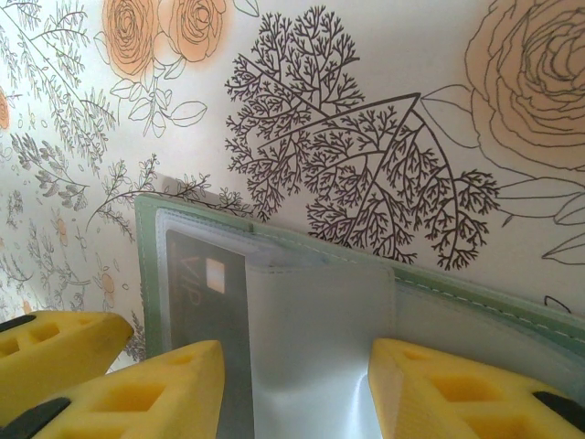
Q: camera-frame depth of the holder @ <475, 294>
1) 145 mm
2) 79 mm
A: 2
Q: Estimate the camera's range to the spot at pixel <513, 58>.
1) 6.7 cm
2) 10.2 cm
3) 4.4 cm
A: 1
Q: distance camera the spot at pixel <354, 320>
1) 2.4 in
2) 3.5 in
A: 2
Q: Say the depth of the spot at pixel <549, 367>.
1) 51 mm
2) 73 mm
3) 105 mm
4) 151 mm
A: 2
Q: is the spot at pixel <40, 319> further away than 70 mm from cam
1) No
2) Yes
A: 2
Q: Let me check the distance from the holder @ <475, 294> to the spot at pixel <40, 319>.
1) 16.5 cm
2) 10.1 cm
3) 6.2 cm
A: 1
